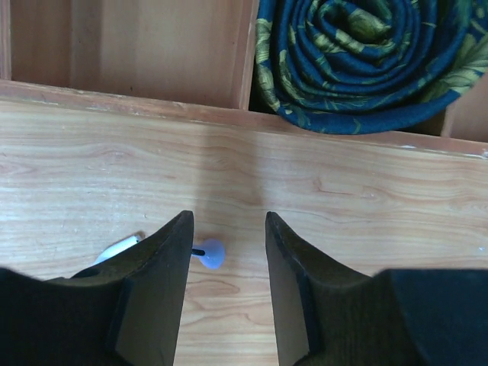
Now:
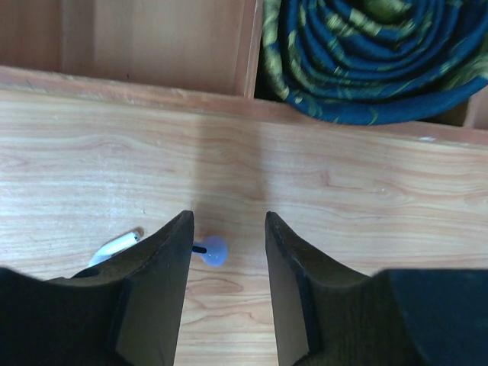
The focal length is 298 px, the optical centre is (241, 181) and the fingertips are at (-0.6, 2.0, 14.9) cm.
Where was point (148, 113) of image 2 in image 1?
[150, 123]
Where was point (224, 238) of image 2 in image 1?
[221, 241]
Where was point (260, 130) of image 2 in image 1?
[255, 139]
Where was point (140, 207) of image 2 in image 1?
[142, 211]
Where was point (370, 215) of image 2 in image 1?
[360, 219]
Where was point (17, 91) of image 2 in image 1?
[31, 104]
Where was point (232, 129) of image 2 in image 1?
[228, 138]
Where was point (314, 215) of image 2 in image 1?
[307, 219]
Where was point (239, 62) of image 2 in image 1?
[235, 76]
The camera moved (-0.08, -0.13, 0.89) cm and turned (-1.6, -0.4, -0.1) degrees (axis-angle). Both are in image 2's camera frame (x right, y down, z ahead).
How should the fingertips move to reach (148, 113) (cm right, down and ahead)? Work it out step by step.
Match in image 1: (150, 123)
Lens distortion: small
Without the rotation = (150, 123) rotated by (1.6, 0.4, 0.1) degrees = (152, 114)
Parallax in x = 152 - 148 = 4 px, too small to triangulate
Depth by eye: about 14.5 cm
Right of the camera = (x - centre x) * depth / focal length = (148 - 241) * 14.5 / 298 = -4.5 cm
Down from the camera = (y - centre y) * depth / focal length = (113 - 181) * 14.5 / 298 = -3.3 cm
Offset = (right, down, depth) - fingertips = (-4.5, -3.3, 14.5) - (-0.6, 2.0, 14.9) = (-3.9, -5.3, -0.4) cm
Between the fingers? no
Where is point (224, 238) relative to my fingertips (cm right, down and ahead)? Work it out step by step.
Match in image 1: (221, 241)
Lens distortion: small
Without the rotation = (221, 241) rotated by (1.6, 0.4, 0.1) degrees = (223, 232)
Parallax in y = 232 - 238 = -6 px, too small to triangulate
Depth by eye: about 16.2 cm
Right of the camera = (x - centre x) * depth / focal length = (224 - 241) * 16.2 / 298 = -0.9 cm
Down from the camera = (y - centre y) * depth / focal length = (238 - 181) * 16.2 / 298 = 3.1 cm
Offset = (right, down, depth) - fingertips = (-0.9, 3.1, 16.2) - (-0.6, 2.0, 14.9) = (-0.3, 1.1, 1.3) cm
Between the fingers? maybe
